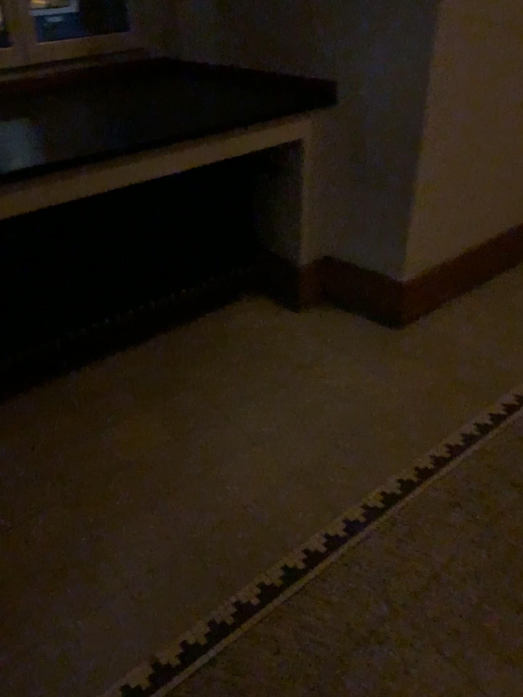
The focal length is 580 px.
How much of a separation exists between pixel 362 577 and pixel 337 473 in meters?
0.37

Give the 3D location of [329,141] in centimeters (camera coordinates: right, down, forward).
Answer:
(28, -82, 237)

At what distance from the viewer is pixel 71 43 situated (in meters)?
2.48

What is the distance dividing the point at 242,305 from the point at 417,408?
997mm

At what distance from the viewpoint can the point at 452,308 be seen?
265cm

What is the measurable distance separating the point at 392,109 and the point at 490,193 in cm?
68

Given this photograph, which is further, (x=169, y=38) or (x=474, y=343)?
(x=169, y=38)

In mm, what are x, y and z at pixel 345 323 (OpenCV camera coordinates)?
(382, -76, 2572)

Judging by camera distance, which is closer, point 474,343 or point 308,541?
point 308,541

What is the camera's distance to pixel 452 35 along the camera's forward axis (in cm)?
198

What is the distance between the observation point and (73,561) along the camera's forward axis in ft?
5.30

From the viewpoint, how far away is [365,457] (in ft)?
6.26

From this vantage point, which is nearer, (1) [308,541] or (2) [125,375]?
(1) [308,541]

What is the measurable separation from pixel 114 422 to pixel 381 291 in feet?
4.10

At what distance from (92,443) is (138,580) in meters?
0.57

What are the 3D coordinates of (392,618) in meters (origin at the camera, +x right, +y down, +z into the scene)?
(0.33, 0.70, 1.45)

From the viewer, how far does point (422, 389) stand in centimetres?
218

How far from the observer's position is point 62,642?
1.42 metres

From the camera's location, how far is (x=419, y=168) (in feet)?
7.13

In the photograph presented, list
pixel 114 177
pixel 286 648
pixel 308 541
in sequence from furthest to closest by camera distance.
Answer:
pixel 114 177 → pixel 308 541 → pixel 286 648

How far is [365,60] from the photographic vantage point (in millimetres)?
2119

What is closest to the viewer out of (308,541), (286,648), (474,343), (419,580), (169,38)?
(286,648)

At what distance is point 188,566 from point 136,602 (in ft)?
0.53
